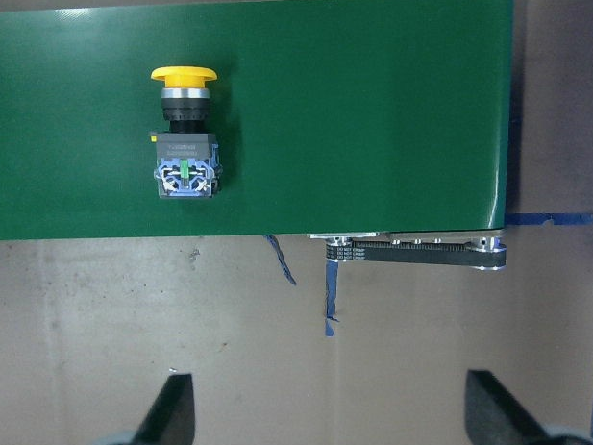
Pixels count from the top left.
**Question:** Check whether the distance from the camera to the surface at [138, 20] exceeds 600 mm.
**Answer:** no

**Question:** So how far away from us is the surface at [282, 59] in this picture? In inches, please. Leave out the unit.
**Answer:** 11.4

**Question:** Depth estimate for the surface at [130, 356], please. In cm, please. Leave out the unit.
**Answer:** 39.8

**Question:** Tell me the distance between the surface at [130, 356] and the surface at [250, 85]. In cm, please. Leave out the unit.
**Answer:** 26.2

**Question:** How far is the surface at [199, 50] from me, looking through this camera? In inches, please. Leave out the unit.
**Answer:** 11.4

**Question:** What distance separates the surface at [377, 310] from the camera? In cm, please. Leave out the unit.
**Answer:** 38.6

